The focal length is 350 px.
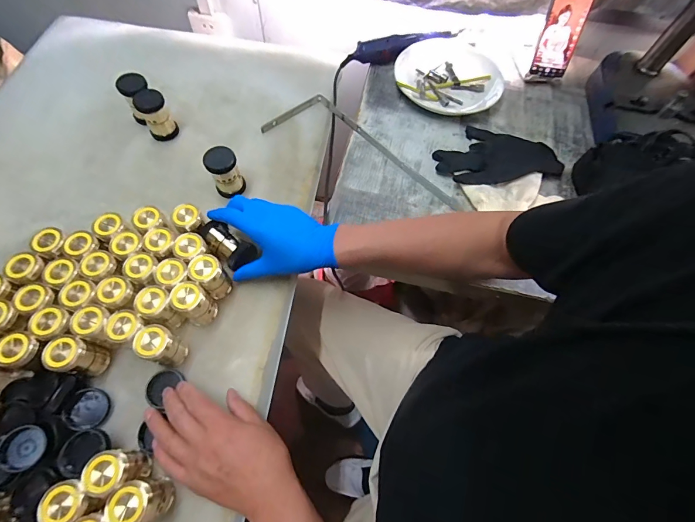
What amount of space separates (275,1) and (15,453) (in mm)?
896

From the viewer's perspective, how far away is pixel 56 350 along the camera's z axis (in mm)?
384

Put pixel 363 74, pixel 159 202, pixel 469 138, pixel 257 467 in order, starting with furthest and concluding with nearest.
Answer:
pixel 363 74 → pixel 469 138 → pixel 159 202 → pixel 257 467

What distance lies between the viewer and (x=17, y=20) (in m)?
0.947

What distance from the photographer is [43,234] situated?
444 millimetres

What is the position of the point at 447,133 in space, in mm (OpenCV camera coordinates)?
(179, -229, 633)

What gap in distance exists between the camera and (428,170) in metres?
0.592

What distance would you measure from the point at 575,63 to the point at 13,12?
1.400 metres

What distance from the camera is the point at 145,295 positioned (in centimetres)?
41.3

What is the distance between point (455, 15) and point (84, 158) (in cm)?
71.0

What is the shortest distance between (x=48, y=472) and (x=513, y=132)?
809mm

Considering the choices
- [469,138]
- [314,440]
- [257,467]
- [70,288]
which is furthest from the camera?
[314,440]

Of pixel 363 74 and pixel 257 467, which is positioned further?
pixel 363 74

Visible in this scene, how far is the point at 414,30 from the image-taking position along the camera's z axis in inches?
29.28

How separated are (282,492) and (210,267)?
0.854 ft

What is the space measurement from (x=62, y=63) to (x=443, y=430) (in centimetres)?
88.8

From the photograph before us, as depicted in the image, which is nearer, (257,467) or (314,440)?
(257,467)

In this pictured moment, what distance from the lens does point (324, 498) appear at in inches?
38.93

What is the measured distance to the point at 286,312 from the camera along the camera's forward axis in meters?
0.488

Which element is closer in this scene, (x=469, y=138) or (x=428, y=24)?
(x=469, y=138)

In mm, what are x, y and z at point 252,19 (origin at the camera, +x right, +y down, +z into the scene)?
(-223, -569, 833)

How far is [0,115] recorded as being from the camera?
56.2 cm

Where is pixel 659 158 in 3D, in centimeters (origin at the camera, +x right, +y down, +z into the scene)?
(44.8, -14.8, 50.6)
